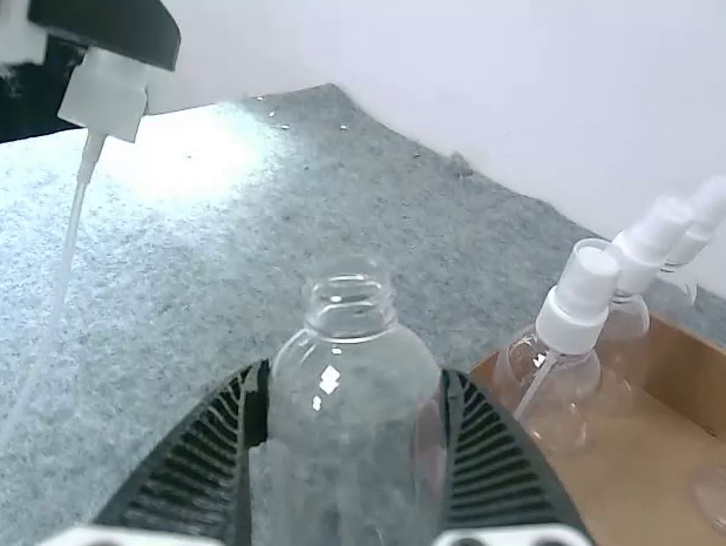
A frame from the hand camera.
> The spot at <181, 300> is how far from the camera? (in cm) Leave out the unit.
35.8
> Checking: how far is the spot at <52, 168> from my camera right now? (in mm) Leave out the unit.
465
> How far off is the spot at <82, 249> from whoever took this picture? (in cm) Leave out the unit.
38.8
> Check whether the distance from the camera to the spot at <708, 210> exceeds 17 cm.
yep
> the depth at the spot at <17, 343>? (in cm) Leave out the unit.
31.3
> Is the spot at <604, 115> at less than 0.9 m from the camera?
yep
